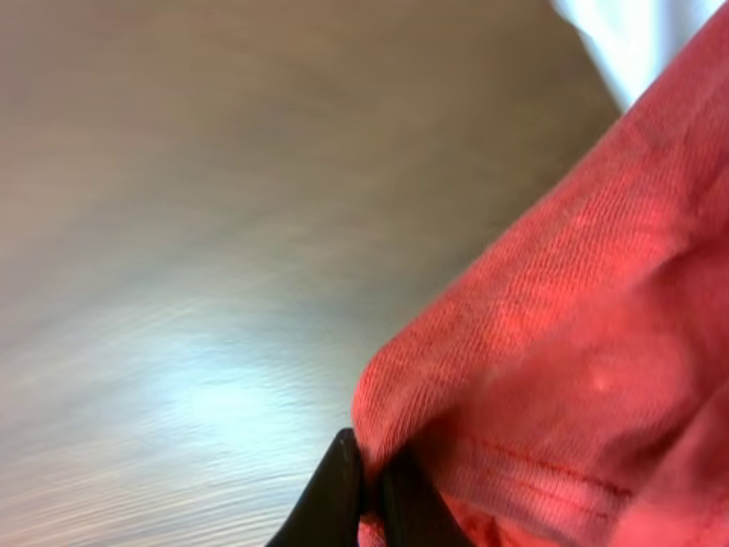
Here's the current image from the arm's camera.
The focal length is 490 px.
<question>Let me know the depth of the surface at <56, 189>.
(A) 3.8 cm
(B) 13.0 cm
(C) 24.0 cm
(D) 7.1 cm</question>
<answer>(C) 24.0 cm</answer>
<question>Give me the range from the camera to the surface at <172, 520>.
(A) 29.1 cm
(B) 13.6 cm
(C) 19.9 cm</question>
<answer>(C) 19.9 cm</answer>
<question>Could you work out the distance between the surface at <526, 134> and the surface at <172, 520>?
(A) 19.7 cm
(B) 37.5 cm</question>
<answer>(A) 19.7 cm</answer>
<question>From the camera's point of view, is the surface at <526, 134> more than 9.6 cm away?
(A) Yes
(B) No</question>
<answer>(A) Yes</answer>
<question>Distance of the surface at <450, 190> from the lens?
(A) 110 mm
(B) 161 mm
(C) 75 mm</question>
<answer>(B) 161 mm</answer>
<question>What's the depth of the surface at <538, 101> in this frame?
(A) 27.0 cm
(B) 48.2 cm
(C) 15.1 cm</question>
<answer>(C) 15.1 cm</answer>
